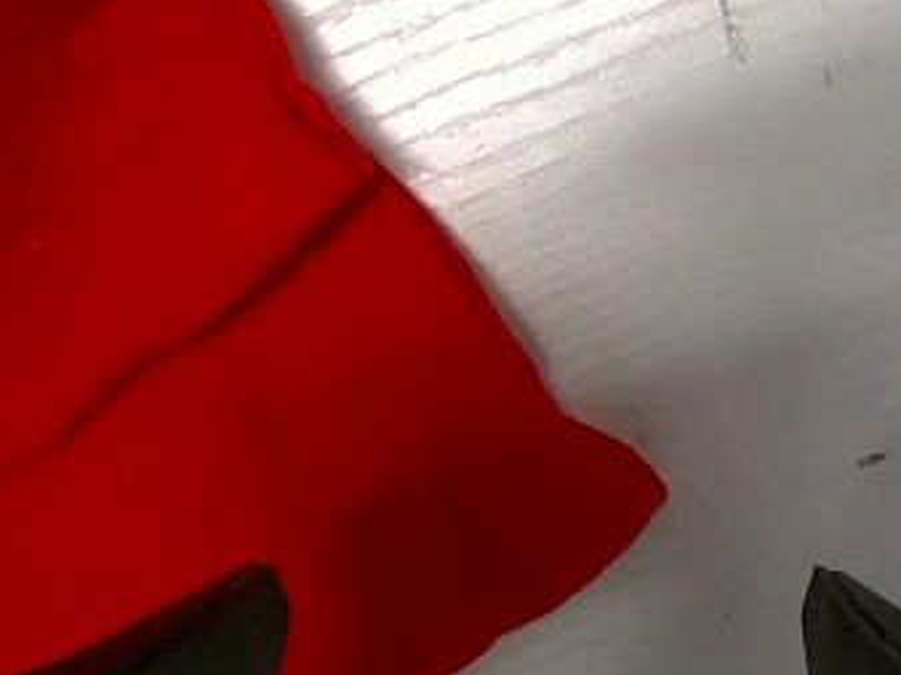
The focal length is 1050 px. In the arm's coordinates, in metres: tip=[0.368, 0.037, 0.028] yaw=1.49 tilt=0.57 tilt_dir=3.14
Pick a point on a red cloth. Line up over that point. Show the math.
Red cloth: at (97, 332)
Where the gripper would land: (552, 553)
Gap right in the picture: about -0.067 m
Gap up in the picture: about 0.035 m
Picture right, in the arm's axes = (cos(yaw), sin(yaw)) = (cos(1.49), sin(1.49)) = (0.081, 0.997)
Picture up, in the arm's axes = (-sin(yaw), cos(yaw)) = (-0.997, 0.081)
Move = gap right * picture right + gap up * picture up = -0.067 * (0.081, 0.997) + 0.035 * (-0.997, 0.081) = (-0.040, -0.064) m
New position = tip + move = (0.368, 0.037) + (-0.040, -0.064) = (0.328, -0.027) m
Distance to move = sqrt((-0.040)^2 + (-0.064)^2) = 0.075 m
Already lined up (within 0.02 m)? 0.075 >= 0.02, so no
